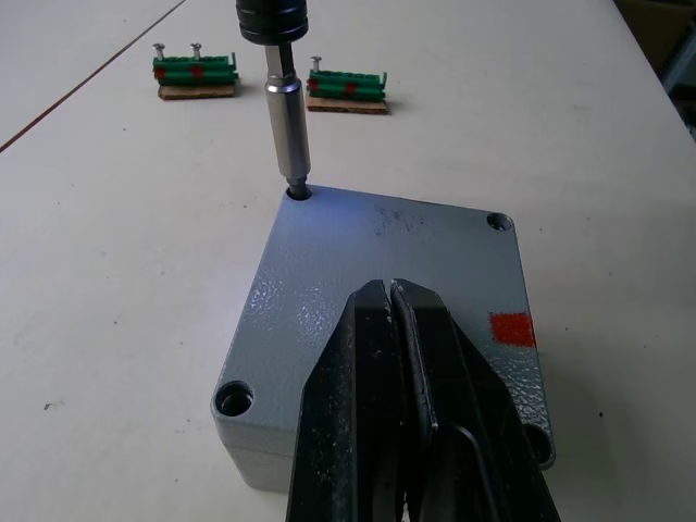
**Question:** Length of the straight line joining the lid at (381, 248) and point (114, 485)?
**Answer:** They're about 107 mm apart.

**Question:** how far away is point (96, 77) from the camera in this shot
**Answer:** Its depth is about 264 mm.

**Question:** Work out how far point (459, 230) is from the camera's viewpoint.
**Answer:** Looks like 131 mm.

